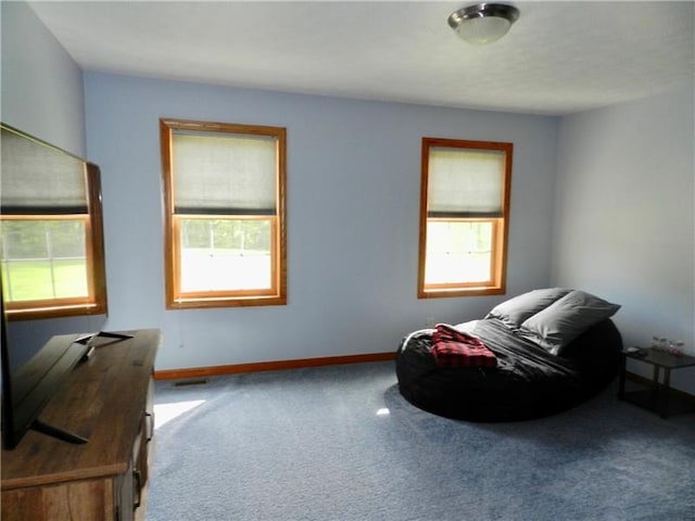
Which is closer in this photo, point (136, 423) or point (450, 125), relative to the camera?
point (136, 423)

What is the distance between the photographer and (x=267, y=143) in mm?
3730

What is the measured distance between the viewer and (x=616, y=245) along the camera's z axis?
13.1ft

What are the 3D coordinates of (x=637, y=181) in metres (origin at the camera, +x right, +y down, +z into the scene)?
(2.52, -0.68, 3.77)

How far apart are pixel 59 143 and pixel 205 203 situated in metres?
1.13

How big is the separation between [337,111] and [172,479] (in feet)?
10.0

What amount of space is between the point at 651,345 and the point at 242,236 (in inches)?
141

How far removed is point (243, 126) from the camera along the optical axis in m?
3.62

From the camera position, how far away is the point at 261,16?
7.48 feet

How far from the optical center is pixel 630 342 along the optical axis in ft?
12.7

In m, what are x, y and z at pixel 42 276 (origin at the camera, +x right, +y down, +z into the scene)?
(-1.02, 0.05, 1.46)

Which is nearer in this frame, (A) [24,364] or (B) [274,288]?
(A) [24,364]

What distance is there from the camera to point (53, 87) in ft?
8.50

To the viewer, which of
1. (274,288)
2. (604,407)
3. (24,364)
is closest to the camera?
(24,364)

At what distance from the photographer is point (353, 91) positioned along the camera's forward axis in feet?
12.1

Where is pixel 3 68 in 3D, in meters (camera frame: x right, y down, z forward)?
(-1.49, -0.83, 1.89)

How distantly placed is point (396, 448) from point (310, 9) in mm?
2493

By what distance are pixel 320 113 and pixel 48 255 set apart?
2.76m

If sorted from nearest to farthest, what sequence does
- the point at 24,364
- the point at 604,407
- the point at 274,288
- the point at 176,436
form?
1. the point at 24,364
2. the point at 176,436
3. the point at 604,407
4. the point at 274,288

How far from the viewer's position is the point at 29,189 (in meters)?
1.43

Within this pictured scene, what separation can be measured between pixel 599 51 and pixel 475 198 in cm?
185

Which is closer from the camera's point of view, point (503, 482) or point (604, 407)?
point (503, 482)

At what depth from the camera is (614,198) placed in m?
4.00
